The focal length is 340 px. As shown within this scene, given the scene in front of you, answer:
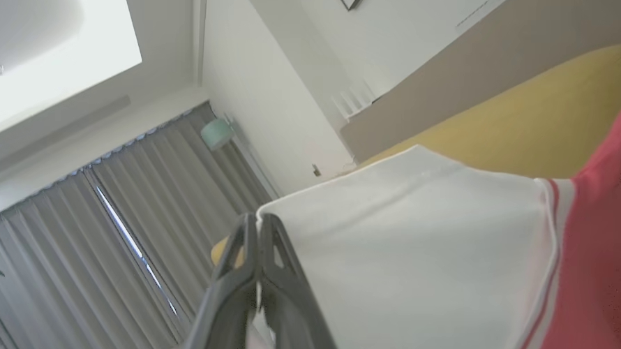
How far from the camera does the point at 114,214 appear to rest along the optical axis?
10.469 ft

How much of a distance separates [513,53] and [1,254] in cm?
405.5

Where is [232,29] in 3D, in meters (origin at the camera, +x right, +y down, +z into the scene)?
(-0.537, -0.999, 2.354)

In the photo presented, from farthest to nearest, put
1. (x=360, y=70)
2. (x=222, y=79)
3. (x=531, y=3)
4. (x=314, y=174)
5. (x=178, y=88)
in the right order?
(x=178, y=88)
(x=222, y=79)
(x=314, y=174)
(x=360, y=70)
(x=531, y=3)

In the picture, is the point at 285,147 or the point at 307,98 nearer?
the point at 307,98

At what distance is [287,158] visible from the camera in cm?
279.1

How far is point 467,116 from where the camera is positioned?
1.033 meters

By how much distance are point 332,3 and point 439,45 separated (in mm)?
658

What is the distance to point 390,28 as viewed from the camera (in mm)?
1704

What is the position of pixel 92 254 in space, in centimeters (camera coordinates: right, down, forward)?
(-215.3, 78.8, 304.6)

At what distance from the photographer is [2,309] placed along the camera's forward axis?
105.10 inches

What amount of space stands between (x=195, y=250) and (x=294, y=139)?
173.8cm

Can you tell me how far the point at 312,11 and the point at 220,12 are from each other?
2.378 ft

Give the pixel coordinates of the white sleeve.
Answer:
(402, 266)

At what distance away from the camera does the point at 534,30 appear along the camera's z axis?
99.0cm

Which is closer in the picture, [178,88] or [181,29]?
[181,29]

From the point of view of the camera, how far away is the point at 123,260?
3.132 m

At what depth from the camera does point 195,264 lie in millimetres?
3351
